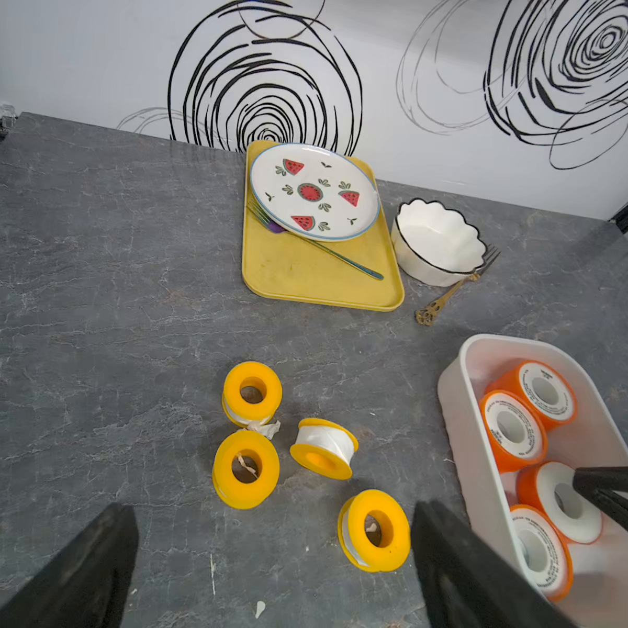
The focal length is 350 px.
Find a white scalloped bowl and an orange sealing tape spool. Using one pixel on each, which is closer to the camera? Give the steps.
White scalloped bowl: pixel (438, 245), depth ≈ 54.7 cm
Orange sealing tape spool: pixel (518, 439), depth ≈ 34.8 cm
Compare the depths: 34.8 < 54.7
Answer: orange sealing tape spool
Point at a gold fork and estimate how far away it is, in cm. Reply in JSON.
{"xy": [427, 315], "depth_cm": 47.6}
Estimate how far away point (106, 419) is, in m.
0.327
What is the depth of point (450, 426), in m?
0.380
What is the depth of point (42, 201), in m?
0.447
